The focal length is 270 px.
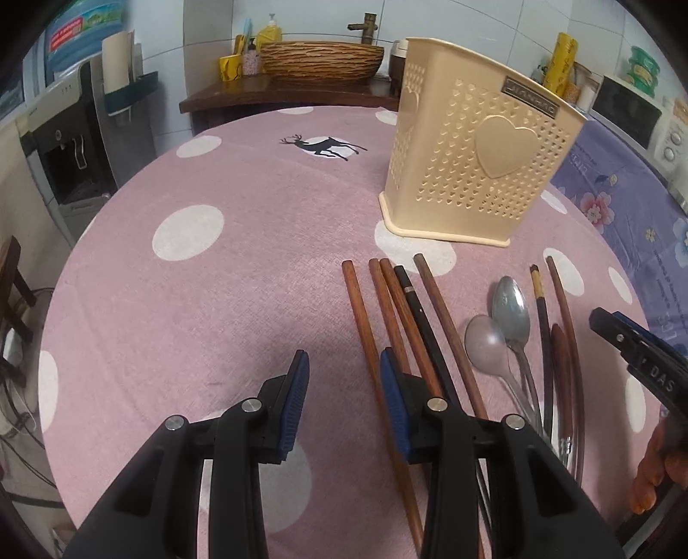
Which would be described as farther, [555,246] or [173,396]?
[555,246]

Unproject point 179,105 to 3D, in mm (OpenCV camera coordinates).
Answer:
(-473, -524, 503)

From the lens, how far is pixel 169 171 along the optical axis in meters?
0.252

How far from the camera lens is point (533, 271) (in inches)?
8.14

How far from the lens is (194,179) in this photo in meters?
0.241

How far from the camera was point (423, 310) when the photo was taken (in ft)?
0.567

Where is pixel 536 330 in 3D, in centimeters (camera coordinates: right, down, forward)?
(15.6, 3.4, 17.1)

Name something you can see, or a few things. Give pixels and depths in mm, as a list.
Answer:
- chopsticks (390,326): 158 mm

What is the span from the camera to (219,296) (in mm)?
161

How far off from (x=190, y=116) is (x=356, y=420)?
0.913 metres

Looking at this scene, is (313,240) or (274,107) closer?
(313,240)

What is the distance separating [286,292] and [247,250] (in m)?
0.050

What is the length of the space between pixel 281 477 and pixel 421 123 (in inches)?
8.45

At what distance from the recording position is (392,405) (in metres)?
0.086

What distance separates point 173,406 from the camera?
0.115 metres

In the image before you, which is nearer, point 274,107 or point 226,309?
point 226,309

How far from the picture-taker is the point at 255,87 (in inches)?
21.69

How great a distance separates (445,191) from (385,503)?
20.6 cm
